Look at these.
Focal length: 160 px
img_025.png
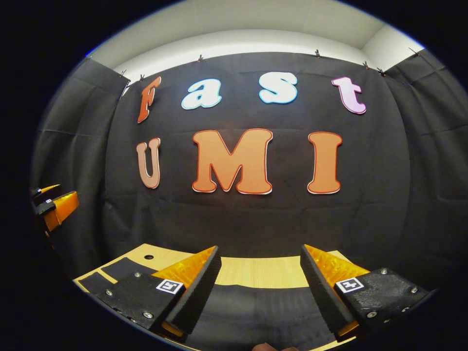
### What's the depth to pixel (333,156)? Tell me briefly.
Roughly 557 mm.

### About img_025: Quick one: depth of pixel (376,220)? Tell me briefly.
529 mm, roughly.

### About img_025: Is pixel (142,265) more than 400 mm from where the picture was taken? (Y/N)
Y

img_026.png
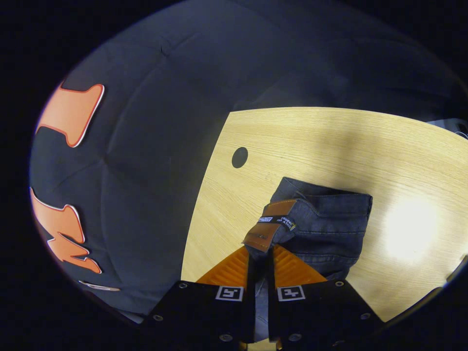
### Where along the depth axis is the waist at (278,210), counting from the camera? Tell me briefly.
Somewhere near 150 mm.

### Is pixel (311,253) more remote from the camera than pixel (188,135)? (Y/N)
N

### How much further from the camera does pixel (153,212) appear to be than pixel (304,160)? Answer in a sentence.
I'd say 132 mm.

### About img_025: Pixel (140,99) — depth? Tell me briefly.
Roughly 774 mm from the viewpoint.

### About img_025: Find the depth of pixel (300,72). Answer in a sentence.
It's 559 mm away.

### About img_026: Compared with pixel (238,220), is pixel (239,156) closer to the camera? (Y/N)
N

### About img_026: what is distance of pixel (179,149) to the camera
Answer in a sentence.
I'd estimate 384 mm.

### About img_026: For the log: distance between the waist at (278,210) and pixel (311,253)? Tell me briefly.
Estimated: 88 mm.

